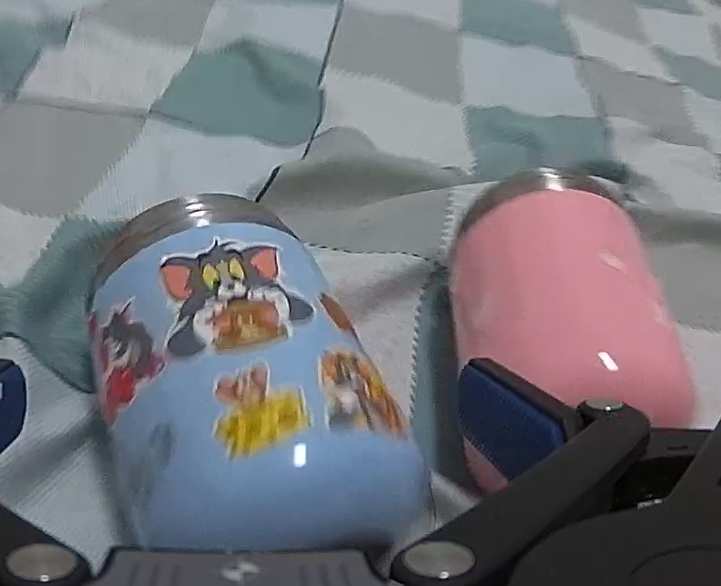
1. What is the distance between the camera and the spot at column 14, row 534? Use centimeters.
6.4 cm
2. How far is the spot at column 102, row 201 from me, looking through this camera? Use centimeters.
31.6 cm
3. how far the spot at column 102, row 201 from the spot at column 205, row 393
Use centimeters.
19.2 cm
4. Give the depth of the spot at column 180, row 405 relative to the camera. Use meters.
0.161 m
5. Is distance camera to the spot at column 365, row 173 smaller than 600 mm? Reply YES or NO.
YES
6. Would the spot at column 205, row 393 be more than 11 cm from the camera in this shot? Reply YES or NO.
YES
